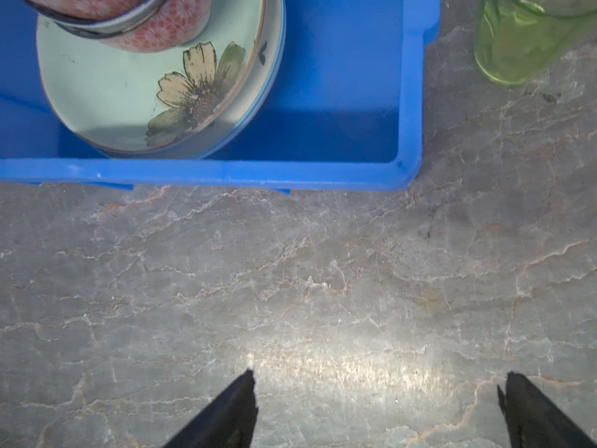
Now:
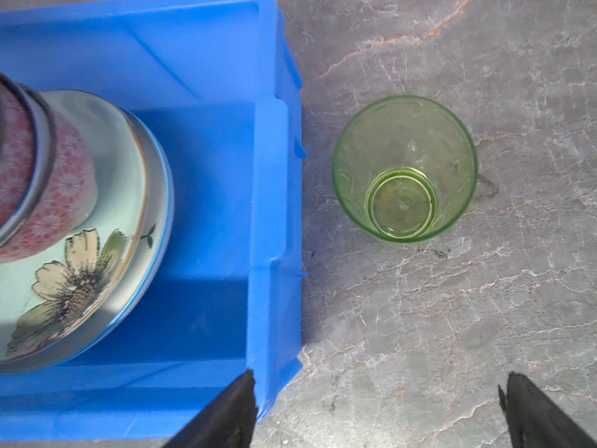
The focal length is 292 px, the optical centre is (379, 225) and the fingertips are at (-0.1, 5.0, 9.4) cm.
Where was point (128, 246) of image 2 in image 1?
[248, 55]
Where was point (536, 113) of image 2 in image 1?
out of view
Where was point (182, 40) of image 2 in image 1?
out of view
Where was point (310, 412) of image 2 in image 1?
[407, 238]
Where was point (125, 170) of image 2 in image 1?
out of view
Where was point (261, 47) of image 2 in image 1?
out of view
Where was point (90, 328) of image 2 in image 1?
[215, 132]
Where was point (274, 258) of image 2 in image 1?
[429, 28]
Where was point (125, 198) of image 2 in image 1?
[240, 10]
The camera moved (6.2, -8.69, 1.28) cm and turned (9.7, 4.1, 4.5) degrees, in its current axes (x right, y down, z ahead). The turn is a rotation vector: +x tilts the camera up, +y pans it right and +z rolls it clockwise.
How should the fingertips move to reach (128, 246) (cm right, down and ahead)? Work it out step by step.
Match in image 1: (248, 55)
Lens distortion: small, but non-square pixels can throw off triangulation
Estimated depth ≈ 20.9 cm
Right of the camera ≈ -18.1 cm
Down from the camera ≈ 1.4 cm
From the fingertips = (right, down, depth) − fingertips = (-18.1, 1.4, 20.9) − (-0.1, 5.0, 9.4) = (-18.0, -3.6, 11.5) cm
Is that point where the fingertips would close? no
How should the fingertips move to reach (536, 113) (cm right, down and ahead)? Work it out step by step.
Match in image 1: out of view, so can't triangulate
Estimated depth ≈ 26.4 cm
Right of the camera ≈ 14.1 cm
Down from the camera ≈ -9.4 cm
From the fingertips = (right, down, depth) − fingertips = (14.1, -9.4, 26.4) − (-0.1, 5.0, 9.4) = (14.2, -14.4, 17.0) cm
Is that point where the fingertips would close? no
